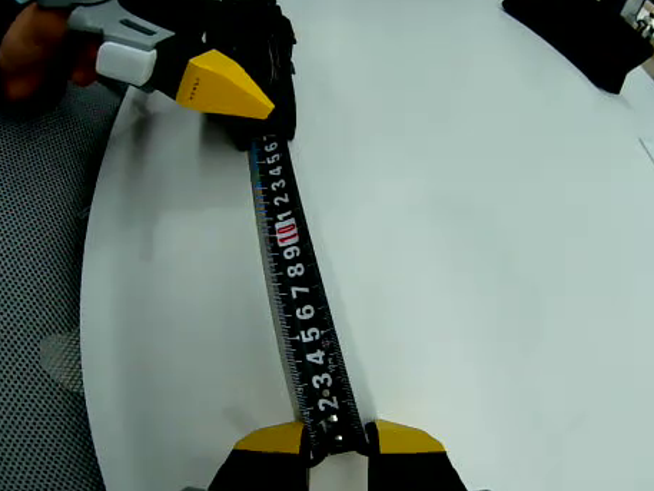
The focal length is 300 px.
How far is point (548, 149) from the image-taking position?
7.16 inches

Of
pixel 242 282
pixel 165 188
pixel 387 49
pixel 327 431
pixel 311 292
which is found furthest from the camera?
pixel 387 49

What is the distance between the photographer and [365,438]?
10.0 centimetres

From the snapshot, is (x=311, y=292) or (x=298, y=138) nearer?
(x=311, y=292)

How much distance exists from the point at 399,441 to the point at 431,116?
0.197 metres

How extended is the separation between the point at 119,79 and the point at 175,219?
9.2 centimetres

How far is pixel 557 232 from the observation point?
15.5 centimetres

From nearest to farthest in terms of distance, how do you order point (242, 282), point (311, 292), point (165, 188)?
point (311, 292)
point (242, 282)
point (165, 188)

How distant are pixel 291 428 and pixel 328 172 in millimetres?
135

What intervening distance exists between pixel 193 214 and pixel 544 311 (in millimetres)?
212

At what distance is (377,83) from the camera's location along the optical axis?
0.676ft

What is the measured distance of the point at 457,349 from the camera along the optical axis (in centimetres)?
13.2

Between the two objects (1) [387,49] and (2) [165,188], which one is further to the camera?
(1) [387,49]

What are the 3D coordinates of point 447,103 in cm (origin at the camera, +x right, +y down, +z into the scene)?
(8.8, -10.8, 19.7)

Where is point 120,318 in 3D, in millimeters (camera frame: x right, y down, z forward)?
(-122, 40, 145)

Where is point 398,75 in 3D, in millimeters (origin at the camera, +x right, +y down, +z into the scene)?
(55, -138, 211)

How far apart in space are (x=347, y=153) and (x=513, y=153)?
0.119m

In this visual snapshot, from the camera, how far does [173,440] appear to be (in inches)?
4.64

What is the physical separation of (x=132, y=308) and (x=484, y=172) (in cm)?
23.0

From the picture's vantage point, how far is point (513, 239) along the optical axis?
0.504 feet

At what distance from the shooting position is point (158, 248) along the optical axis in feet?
0.527

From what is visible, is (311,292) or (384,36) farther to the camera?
(384,36)

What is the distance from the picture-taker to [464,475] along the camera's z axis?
10.6cm
